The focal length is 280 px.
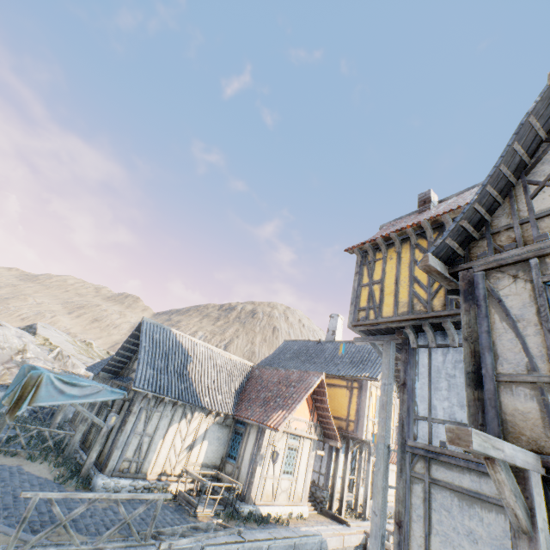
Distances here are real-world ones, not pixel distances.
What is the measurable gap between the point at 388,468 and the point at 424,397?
214 centimetres

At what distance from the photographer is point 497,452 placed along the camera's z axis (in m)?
2.87

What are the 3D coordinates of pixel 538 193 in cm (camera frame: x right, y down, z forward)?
(452, -139, 471)

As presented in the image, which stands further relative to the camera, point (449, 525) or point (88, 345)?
point (88, 345)

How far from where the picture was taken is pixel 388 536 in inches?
576

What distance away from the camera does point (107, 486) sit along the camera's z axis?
31.9ft

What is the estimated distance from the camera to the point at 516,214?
4.84 meters

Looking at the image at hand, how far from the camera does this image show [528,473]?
3.12 m

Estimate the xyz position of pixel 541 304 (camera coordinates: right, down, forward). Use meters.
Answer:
(3.83, 0.43, 3.95)

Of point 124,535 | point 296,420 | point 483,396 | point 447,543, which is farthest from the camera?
point 296,420

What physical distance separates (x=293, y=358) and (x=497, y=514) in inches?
646

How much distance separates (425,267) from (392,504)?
26.6 meters

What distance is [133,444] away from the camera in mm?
10773

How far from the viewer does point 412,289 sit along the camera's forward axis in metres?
7.88

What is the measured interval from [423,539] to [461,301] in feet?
16.5

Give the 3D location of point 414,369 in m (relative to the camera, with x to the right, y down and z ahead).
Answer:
(3.75, 2.55, 7.38)

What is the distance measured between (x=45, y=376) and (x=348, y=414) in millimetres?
14333

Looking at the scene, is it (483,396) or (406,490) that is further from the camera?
(406,490)

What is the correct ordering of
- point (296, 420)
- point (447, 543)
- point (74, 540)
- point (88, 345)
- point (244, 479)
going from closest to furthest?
point (447, 543), point (74, 540), point (244, 479), point (296, 420), point (88, 345)

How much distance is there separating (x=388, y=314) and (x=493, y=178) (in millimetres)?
4382

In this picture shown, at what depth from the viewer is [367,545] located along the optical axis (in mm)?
13055

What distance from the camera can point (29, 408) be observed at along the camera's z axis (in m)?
17.0

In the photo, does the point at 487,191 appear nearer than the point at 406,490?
Yes
